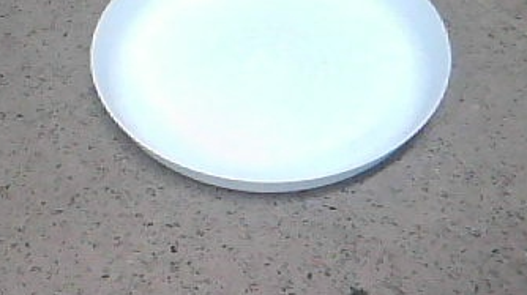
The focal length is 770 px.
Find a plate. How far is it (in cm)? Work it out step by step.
Location: (270, 63)
Edge pixels: (92, 63), (450, 63)
Size in pixels = 450 - 92 = 358 px
Actual size ~ 18.2 cm
Distance from the camera = focal length * actual size / size in pixels = 770 * 18.2 / 358 = 39.1 cm
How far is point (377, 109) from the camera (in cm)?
39.2
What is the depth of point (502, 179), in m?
0.367
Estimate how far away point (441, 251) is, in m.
0.344
